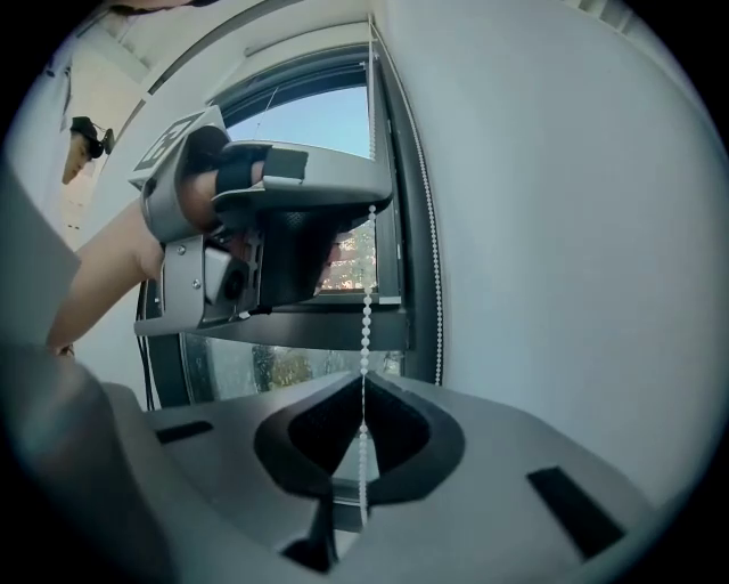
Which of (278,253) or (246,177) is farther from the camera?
(278,253)

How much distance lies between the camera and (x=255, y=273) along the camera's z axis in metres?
0.126

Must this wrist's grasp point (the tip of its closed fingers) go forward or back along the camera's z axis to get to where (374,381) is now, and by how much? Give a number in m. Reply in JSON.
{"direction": "back", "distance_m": 0.036}

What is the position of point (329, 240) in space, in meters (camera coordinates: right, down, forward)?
(-0.027, -0.037, 0.125)

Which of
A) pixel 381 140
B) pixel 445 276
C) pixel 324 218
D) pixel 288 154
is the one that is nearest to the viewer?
pixel 288 154

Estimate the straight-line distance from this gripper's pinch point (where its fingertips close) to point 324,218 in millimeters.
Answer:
110

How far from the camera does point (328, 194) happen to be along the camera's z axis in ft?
0.340

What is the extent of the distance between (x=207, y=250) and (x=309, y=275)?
76mm

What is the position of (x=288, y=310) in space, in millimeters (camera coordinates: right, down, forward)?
(-132, 37, 281)

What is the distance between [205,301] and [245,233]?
0.201 ft

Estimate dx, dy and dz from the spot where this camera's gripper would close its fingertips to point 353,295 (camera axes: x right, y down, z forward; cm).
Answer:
(-1.0, -4.3, 15.1)

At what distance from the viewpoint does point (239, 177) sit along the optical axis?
0.089m

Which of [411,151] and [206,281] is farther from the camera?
[411,151]

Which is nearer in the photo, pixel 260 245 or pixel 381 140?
pixel 260 245

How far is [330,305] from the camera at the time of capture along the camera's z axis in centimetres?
26.4

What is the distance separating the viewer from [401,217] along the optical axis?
269 mm

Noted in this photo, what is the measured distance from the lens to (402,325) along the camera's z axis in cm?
26.0

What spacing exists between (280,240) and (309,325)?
0.184 m

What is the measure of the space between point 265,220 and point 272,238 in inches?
0.60

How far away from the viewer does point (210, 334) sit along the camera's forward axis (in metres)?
0.300

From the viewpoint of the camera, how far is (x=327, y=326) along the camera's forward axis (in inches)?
10.73

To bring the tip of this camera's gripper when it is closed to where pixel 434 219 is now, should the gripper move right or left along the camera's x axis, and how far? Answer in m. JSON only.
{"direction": "right", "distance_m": 0.100}

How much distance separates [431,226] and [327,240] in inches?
5.99

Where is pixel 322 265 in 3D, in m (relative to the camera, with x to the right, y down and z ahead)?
(-0.033, -0.019, 0.129)

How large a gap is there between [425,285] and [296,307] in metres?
0.207

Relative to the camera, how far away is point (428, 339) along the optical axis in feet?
0.663

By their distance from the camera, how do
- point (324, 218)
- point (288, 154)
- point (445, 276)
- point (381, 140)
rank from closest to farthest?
point (288, 154)
point (324, 218)
point (445, 276)
point (381, 140)
